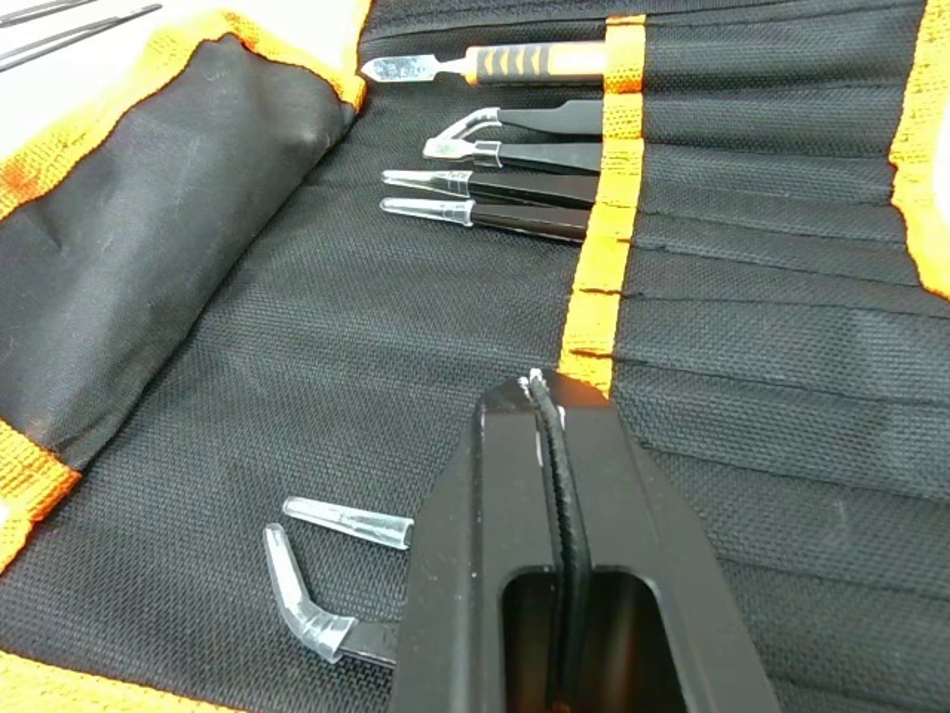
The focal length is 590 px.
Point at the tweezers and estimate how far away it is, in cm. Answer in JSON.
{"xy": [539, 189], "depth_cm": 14.7}
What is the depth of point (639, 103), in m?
0.15
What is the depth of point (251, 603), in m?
0.09
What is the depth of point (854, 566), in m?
0.09
